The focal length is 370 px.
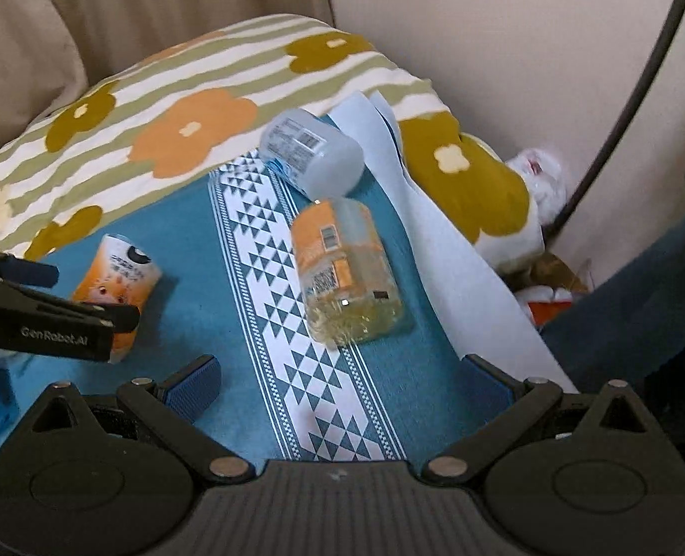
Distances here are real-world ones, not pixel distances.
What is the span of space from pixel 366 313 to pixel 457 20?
773 millimetres

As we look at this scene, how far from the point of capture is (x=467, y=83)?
74.9 cm

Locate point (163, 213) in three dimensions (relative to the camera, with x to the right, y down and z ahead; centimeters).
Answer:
(-17.3, -6.2, 32.7)

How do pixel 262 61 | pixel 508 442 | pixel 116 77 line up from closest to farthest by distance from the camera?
pixel 508 442 → pixel 262 61 → pixel 116 77

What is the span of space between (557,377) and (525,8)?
0.654 meters

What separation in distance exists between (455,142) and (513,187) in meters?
0.104

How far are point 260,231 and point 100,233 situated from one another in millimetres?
182

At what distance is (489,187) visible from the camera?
0.463m

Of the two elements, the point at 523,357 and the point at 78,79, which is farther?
the point at 78,79

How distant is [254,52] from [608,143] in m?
0.870

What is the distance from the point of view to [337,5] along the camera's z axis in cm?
106.1

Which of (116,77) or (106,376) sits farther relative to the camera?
(116,77)

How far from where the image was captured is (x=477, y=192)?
45.6cm

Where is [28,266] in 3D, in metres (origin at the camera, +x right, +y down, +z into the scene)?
(-0.232, -0.007, 0.203)

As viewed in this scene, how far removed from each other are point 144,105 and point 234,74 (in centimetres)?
24.3

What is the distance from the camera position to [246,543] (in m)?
0.040

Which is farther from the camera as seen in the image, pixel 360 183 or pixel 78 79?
pixel 78 79

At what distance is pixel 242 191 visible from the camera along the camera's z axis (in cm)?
32.9

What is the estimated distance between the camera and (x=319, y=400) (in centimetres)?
22.9

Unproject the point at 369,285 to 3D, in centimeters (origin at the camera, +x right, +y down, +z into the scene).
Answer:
(1.5, 0.4, 20.6)

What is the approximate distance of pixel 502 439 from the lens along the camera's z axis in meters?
0.064

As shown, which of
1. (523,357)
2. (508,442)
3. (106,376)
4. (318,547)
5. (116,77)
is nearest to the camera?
(318,547)

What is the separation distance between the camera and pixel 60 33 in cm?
69.0
